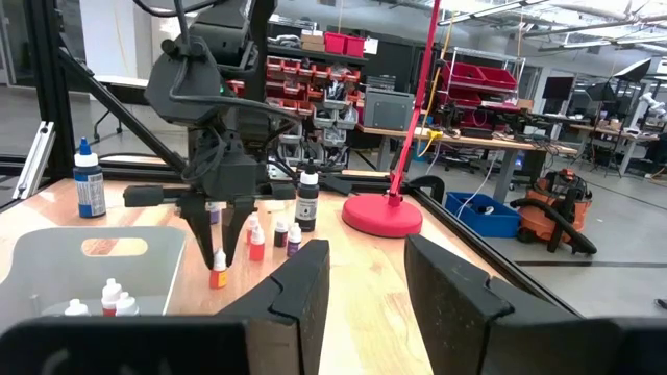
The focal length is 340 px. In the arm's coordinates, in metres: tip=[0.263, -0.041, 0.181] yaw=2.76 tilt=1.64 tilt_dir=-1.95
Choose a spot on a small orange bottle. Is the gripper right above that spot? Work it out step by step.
Small orange bottle: at (217, 270)
Where the gripper would land: below the picture
Offset right in the picture ≈ -0.127 m
Offset up in the picture ≈ 0.239 m
Picture right, in the arm's axes = (cos(yaw), sin(yaw)) = (cos(2.76), sin(2.76)) = (-0.928, 0.372)
Picture up, in the arm's axes = (-sin(yaw), cos(yaw)) = (-0.372, -0.928)
Move = offset right * picture right + offset up * picture up = -0.127 * (-0.928, 0.372) + 0.239 * (-0.372, -0.928) = (0.029, -0.269) m
Goal = tip + move = (0.263, -0.041) + (0.029, -0.269) = (0.292, -0.310) m
Distance to move = sqrt(0.029^2 + (-0.269)^2) = 0.271 m
Lined up (within 0.02 m)? 0.271 >= 0.02, so no
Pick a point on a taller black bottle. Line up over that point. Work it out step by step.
Taller black bottle: at (307, 201)
Where the gripper would land: below the picture
Offset right in the picture ≈ -0.040 m
Offset up in the picture ≈ 0.404 m
Picture right, in the arm's axes = (cos(yaw), sin(yaw)) = (cos(2.76), sin(2.76)) = (-0.928, 0.372)
Picture up, in the arm's axes = (-sin(yaw), cos(yaw)) = (-0.372, -0.928)
Move = offset right * picture right + offset up * picture up = -0.040 * (-0.928, 0.372) + 0.404 * (-0.372, -0.928) = (-0.113, -0.390) m
Goal = tip + move = (0.263, -0.041) + (-0.113, -0.390) = (0.150, -0.431) m
Distance to move = sqrt((-0.113)^2 + (-0.390)^2) = 0.406 m
Lined up before the move (within 0.02 m)? 0.406 >= 0.02, so no
